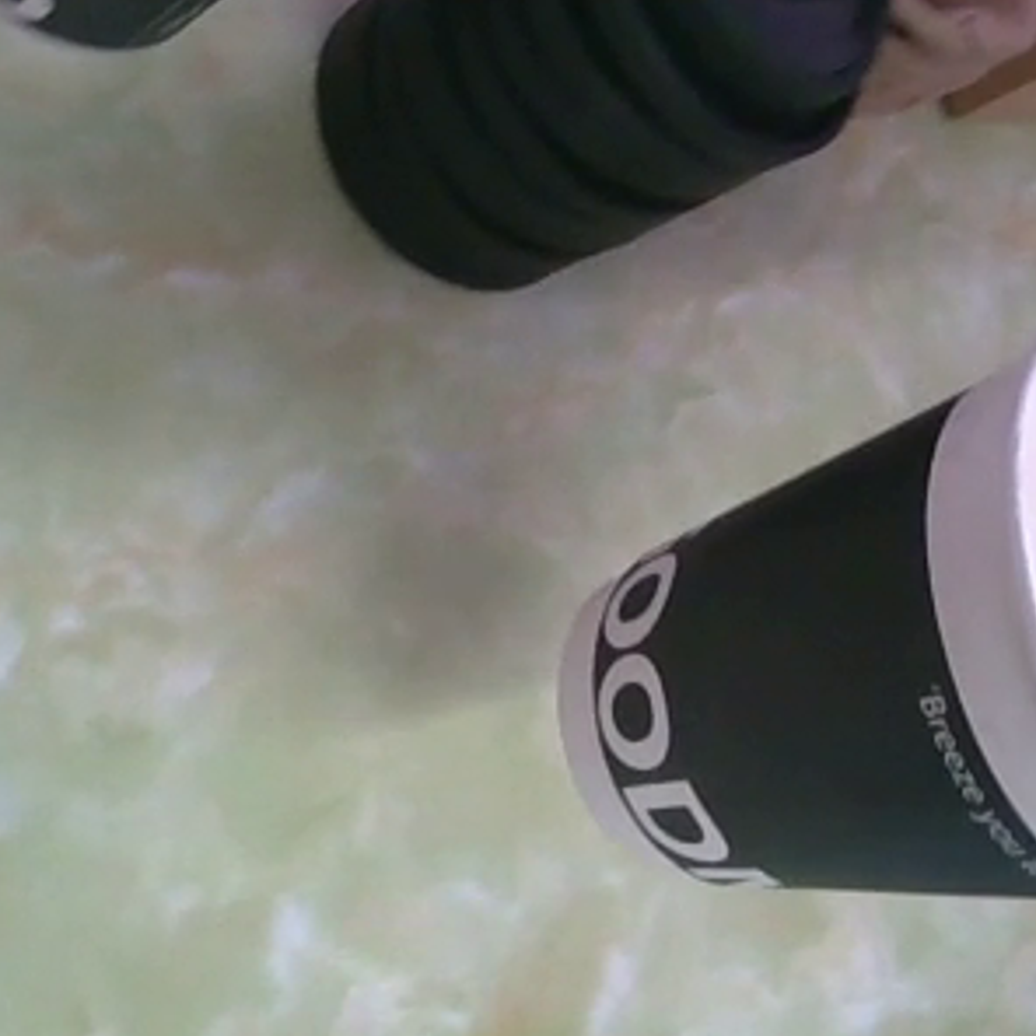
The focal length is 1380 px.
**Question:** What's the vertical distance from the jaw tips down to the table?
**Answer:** The tool tip's height over the table is 20.7 centimeters.

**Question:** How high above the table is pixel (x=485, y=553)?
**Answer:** Measured up from the table, pixel (x=485, y=553) is at 0.0 centimeters.

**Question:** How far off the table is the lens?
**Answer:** The camera is 28.4 centimeters above the table.

